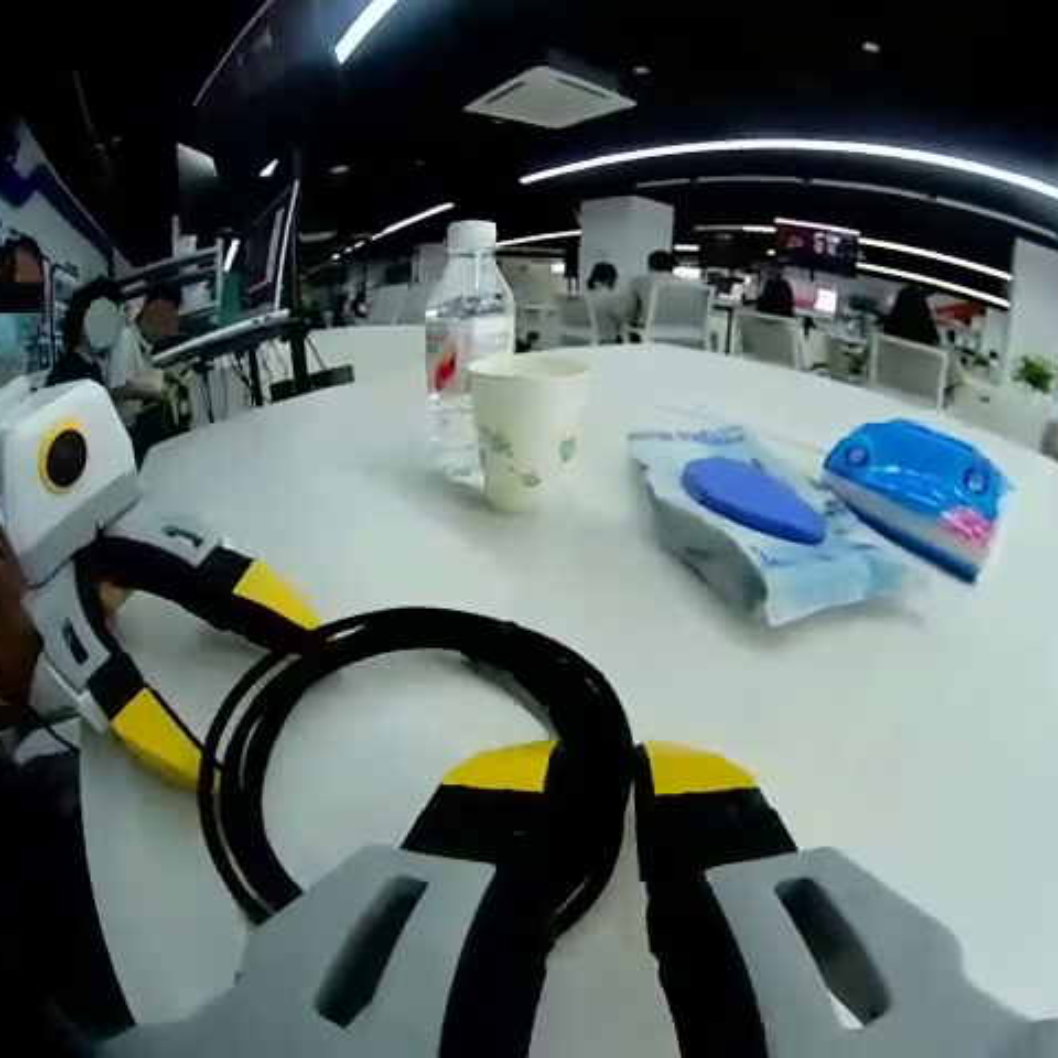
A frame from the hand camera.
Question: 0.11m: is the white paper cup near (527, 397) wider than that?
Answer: no

